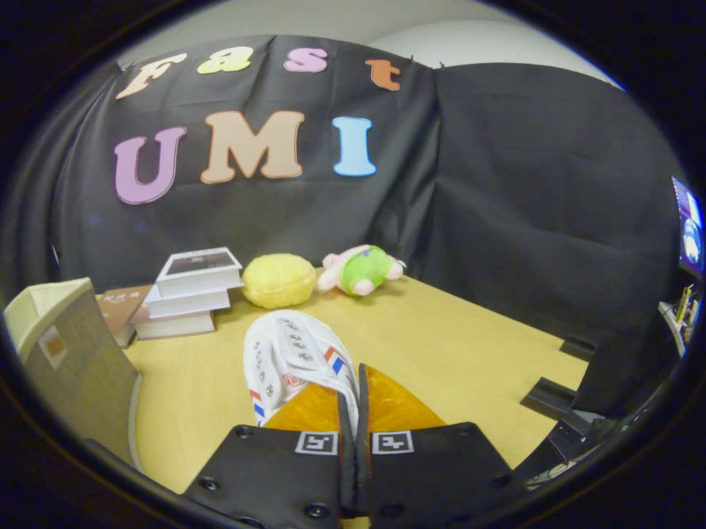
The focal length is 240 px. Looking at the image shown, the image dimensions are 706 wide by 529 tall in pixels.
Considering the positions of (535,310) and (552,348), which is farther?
(535,310)

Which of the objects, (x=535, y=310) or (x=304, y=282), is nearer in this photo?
(x=304, y=282)

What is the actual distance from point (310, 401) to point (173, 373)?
0.328 metres

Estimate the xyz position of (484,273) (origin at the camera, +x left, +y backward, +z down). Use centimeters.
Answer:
(-59.3, -97.7, 4.3)

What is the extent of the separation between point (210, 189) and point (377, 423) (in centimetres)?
95.5

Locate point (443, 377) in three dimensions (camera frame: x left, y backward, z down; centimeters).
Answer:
(-12.9, -29.0, 18.3)

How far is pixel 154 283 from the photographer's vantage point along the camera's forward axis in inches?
27.84

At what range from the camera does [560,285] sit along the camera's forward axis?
672mm

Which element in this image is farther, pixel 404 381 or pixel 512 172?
pixel 512 172

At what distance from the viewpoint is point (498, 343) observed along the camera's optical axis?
35.5 cm

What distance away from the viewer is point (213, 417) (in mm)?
197

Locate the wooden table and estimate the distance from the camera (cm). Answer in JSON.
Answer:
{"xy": [454, 345], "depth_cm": 36.9}

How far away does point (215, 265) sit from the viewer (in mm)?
451

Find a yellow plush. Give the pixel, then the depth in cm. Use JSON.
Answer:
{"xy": [279, 281], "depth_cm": 49.9}

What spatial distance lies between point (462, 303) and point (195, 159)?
1.037 m

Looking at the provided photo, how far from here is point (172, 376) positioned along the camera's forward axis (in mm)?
250

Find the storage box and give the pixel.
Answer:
[76, 360]

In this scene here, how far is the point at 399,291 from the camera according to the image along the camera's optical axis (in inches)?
23.44

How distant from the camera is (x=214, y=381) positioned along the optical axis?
0.873ft

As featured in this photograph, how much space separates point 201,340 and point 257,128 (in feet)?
2.877

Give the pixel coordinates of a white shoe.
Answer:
[293, 356]
